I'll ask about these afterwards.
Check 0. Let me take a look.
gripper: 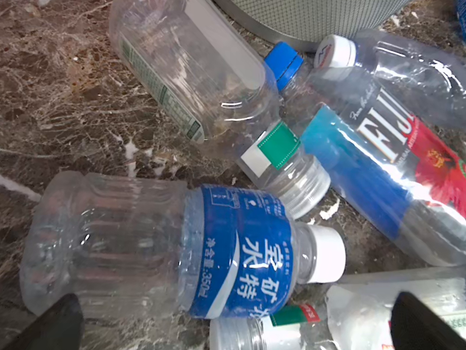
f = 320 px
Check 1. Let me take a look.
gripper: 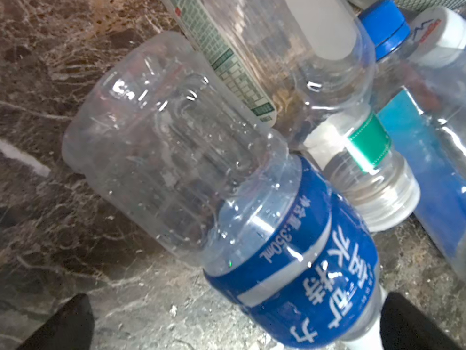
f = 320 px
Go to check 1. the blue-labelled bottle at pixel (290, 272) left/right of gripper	right
